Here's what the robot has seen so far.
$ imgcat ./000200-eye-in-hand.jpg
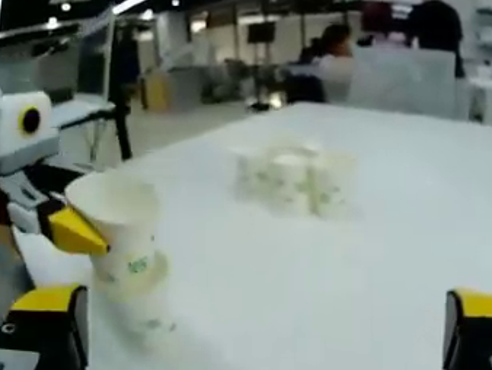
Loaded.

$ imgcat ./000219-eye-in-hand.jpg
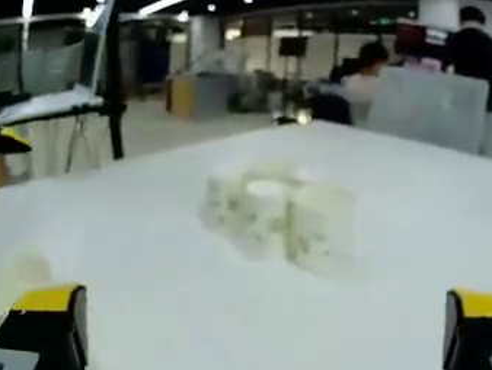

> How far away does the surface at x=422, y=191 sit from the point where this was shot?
55.3 centimeters
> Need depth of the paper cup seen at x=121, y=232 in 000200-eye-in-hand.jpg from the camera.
19.0 centimeters
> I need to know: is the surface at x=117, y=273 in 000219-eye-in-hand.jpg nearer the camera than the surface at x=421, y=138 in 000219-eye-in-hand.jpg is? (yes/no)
yes
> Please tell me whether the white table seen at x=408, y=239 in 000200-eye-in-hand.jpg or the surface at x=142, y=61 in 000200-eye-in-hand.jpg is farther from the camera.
the surface at x=142, y=61 in 000200-eye-in-hand.jpg
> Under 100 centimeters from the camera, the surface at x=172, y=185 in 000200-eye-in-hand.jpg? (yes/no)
yes
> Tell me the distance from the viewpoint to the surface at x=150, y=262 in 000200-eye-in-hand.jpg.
22.3 centimeters
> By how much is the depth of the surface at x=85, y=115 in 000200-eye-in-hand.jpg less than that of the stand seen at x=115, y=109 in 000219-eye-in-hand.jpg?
14.0 centimeters
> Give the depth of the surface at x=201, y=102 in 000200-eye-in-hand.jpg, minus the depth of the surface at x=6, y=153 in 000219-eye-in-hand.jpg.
527.2 centimeters
